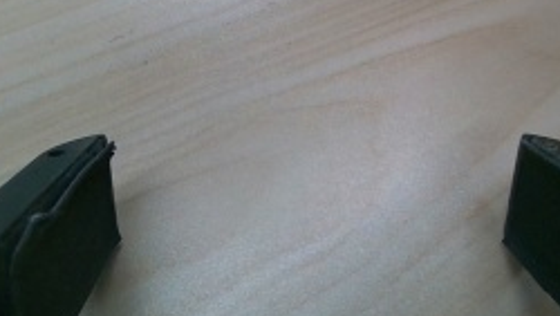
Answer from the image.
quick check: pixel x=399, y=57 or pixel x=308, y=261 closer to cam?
pixel x=308, y=261
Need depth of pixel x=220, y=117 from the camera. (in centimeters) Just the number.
11.5
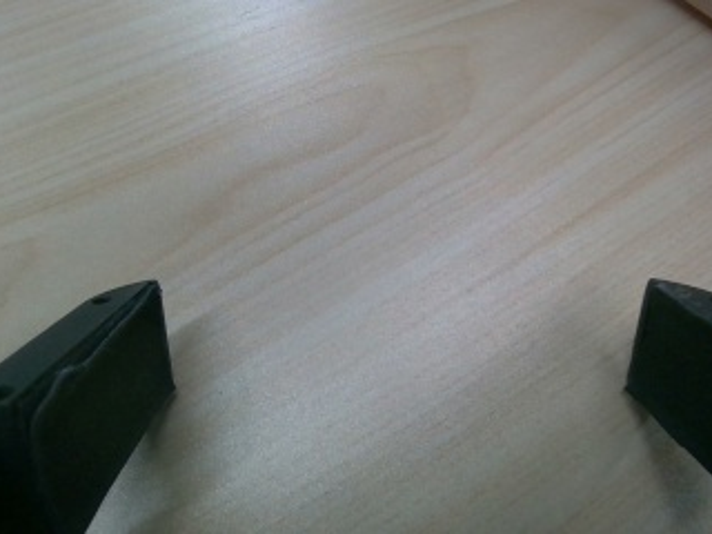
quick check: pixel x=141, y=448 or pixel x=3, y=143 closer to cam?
pixel x=141, y=448
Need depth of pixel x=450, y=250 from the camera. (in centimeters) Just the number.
11.3
